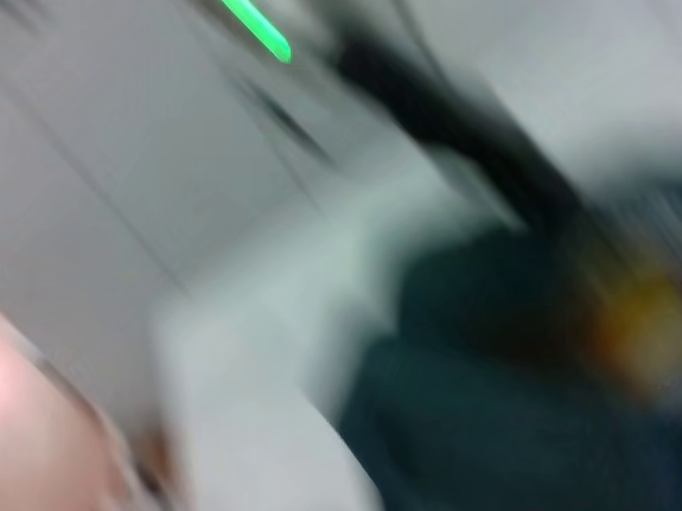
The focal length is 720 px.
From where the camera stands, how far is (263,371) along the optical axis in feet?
2.253

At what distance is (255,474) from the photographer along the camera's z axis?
1.927 feet

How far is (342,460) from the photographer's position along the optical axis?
55.1 cm

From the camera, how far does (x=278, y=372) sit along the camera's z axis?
67.4 cm

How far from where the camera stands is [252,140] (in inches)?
50.21

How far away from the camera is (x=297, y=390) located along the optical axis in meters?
0.642
